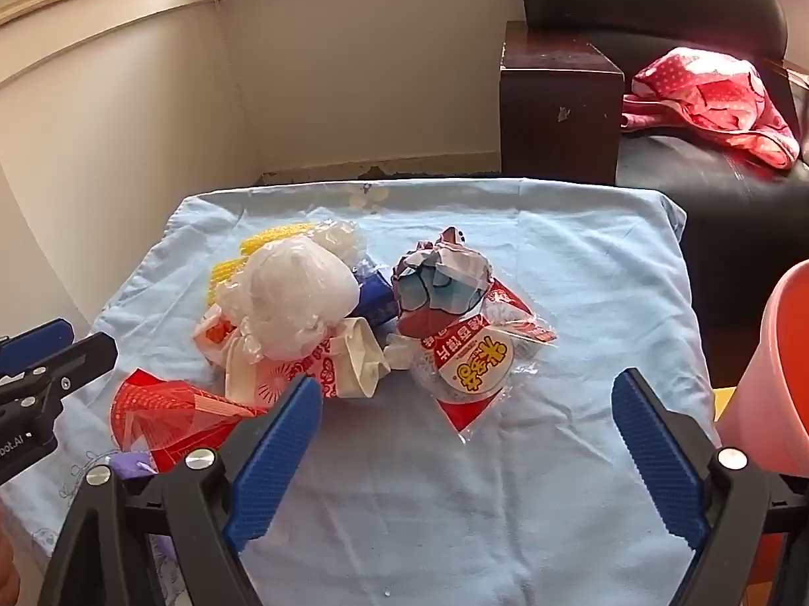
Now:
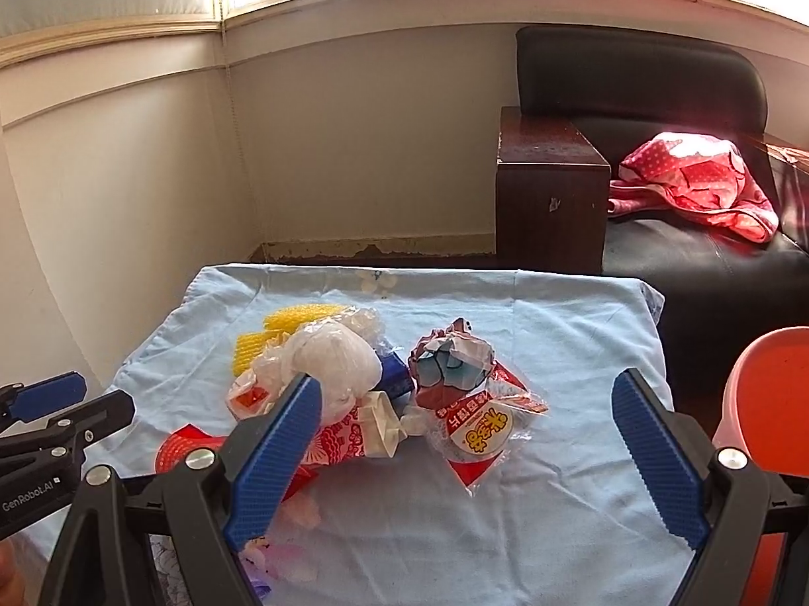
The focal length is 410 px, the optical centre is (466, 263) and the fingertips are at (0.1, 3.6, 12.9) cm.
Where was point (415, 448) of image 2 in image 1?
[401, 383]
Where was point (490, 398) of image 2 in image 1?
[486, 324]
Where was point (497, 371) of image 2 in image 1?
[496, 291]
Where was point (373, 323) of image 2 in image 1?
[352, 237]
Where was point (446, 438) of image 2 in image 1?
[434, 373]
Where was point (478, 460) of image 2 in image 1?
[472, 400]
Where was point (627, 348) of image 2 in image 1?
[648, 268]
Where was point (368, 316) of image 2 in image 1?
[346, 230]
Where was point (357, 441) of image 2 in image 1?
[329, 379]
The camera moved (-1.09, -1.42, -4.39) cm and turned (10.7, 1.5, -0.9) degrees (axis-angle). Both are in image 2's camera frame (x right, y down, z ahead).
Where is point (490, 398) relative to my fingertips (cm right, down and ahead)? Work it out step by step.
Same point in image 1: (486, 324)
Lens distortion: too large to triangulate
Estimated depth ≈ 23.6 cm
Right of the camera ≈ 1.5 cm
Down from the camera ≈ 8.1 cm
Offset = (right, down, depth) - fingertips = (1.5, 8.1, 23.6) - (0.1, 3.6, 12.9) = (1.4, 4.5, 10.7) cm
Is that point where the fingertips would close? no
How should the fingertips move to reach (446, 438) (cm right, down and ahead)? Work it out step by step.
Same point in image 1: (434, 373)
Lens distortion: small
Without the rotation = (434, 373) rotated by (-10.7, -1.5, 0.9) degrees = (418, 460)
Shift in x = 418 - 446 = -28 px
Pixels from centre = 418 - 466 = -48 px
Depth = (focal length × move right - pixels from centre × move ahead) / shift = (410 × (-1.09) - (-48) × (-4.39)) / (-28) = (-446.9 - 210.72) / (-28) = -657.62 / (-28) = 23.5 cm
Right of the camera ≈ -1.2 cm
Down from the camera ≈ 10.8 cm
Offset = (right, down, depth) - fingertips = (-1.2, 10.8, 23.5) - (0.1, 3.6, 12.9) = (-1.3, 7.2, 10.6) cm
Is that point where the fingertips would close? no
